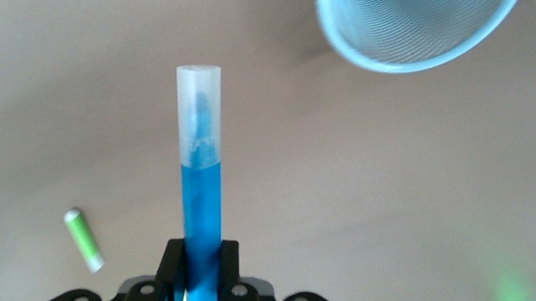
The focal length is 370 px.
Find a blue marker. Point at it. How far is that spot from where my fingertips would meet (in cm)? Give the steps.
Where the fingertips would meet: pixel (205, 262), depth ≈ 16.4 cm
Blue marker: pixel (199, 82), depth ≈ 12.7 cm
Ahead = object depth − fingertip depth = 12.7 − 16.4 = -3.7 cm
Right of the fingertips ≈ 0.0 cm
Down from the fingertips ≈ -7.5 cm
Straight-line distance = √(ahead² + right² + down²) = √((-3.7)² + 0.0² + (-7.5)²) = 8.4 cm
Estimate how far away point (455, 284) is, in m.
0.501
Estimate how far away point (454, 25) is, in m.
0.197
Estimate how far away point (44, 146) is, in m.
0.406
